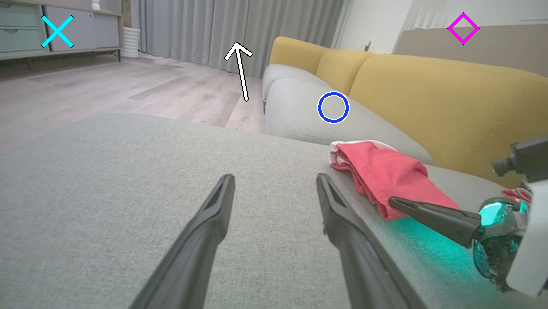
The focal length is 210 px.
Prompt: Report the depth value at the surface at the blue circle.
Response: Approx. 0.90 m

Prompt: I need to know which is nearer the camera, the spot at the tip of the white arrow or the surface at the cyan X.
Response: The surface at the cyan X

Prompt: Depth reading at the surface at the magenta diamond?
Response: Approx. 1.09 m

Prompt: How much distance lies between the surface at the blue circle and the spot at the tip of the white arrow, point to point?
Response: Approx. 3.06 m

